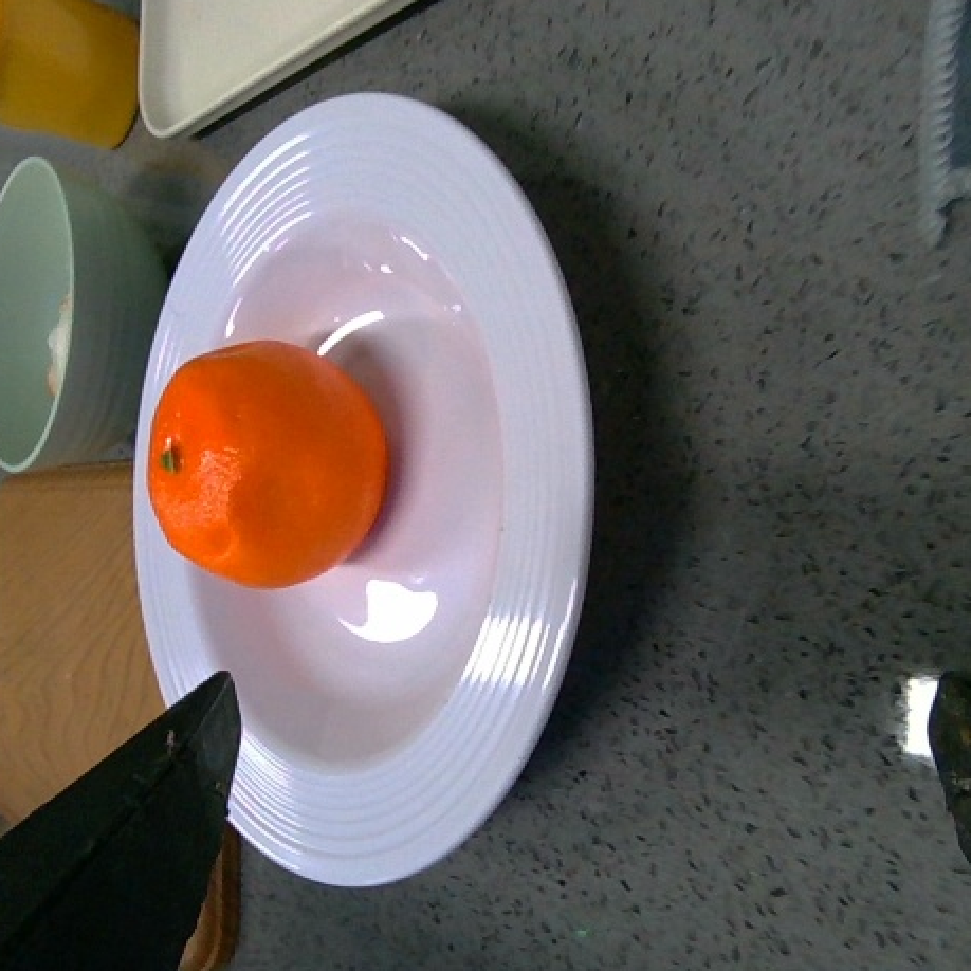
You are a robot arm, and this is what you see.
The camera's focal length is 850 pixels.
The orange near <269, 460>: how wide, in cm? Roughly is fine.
around 7 cm
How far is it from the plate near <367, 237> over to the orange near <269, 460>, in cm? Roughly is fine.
around 7 cm
